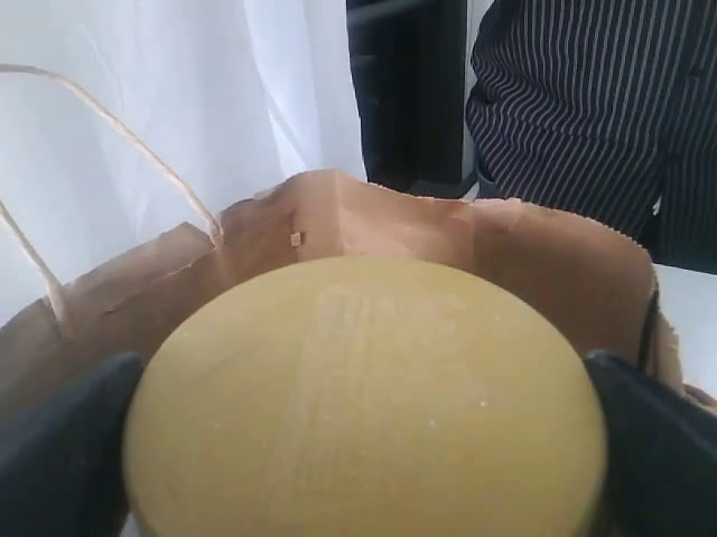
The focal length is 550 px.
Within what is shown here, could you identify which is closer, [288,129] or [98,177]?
[98,177]

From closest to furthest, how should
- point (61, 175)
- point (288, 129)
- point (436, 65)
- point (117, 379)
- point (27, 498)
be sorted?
1. point (27, 498)
2. point (117, 379)
3. point (61, 175)
4. point (288, 129)
5. point (436, 65)

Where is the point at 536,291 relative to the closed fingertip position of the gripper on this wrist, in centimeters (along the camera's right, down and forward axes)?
(6.9, -1.3, 10.0)

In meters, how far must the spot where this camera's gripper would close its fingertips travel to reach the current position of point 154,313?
0.12

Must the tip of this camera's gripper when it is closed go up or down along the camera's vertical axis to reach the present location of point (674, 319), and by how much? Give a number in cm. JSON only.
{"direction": "down", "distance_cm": 4.0}

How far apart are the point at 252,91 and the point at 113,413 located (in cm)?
63.4

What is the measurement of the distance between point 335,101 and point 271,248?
2.107 feet

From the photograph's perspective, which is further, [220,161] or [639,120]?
[220,161]

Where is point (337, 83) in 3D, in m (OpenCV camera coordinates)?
(-0.030, -0.244, 0.842)

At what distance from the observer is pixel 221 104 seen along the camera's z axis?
0.65 metres

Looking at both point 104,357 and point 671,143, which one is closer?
point 104,357

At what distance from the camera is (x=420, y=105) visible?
8.755 feet

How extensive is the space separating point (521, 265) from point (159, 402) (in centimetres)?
15.9

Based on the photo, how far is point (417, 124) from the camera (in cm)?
271.5

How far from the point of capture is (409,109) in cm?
262.2

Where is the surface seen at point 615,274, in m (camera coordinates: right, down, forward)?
(0.088, 0.011, 0.189)

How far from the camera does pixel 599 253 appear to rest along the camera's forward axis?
0.636 ft

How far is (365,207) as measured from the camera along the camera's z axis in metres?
0.24

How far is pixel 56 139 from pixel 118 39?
0.11 meters

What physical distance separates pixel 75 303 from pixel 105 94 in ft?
1.34

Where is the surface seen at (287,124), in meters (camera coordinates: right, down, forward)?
(-0.096, -0.164, 0.762)

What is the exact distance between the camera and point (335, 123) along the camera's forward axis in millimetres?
859

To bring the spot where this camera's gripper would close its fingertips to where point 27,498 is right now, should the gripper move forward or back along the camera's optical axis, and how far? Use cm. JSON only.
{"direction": "back", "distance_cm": 4.1}

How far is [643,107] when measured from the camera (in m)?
0.52

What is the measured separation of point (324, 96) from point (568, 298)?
669 mm

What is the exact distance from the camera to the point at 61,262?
0.53 m

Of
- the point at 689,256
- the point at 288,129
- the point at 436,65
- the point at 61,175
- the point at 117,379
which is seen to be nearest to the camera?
the point at 117,379
